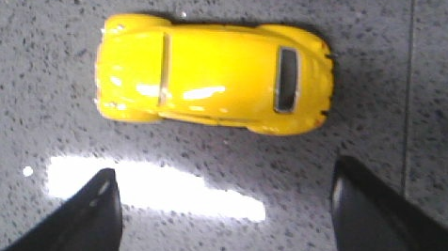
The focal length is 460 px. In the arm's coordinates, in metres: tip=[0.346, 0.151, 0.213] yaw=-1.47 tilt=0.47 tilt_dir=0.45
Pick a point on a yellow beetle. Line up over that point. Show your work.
Yellow beetle: at (261, 79)
Going straight down, the gripper lands at: (268, 155)
Gap right in the picture: about 0.000 m
Gap up in the picture: about 0.034 m
Picture right, in the arm's axes = (cos(yaw), sin(yaw)) = (cos(-1.47), sin(-1.47)) = (0.101, -0.995)
Picture up, in the arm's axes = (-sin(yaw), cos(yaw)) = (0.995, 0.101)
Move = gap right * picture right + gap up * picture up = 0.000 * (0.101, -0.995) + 0.034 * (0.995, 0.101) = (0.034, 0.003) m
Goal = tip + move = (0.346, 0.151) + (0.034, 0.003) = (0.380, 0.154) m
Distance to move = sqrt(0.034^2 + 0.003^2) = 0.034 m
Lined up already (within 0.02 m)? 0.034 >= 0.02, so no
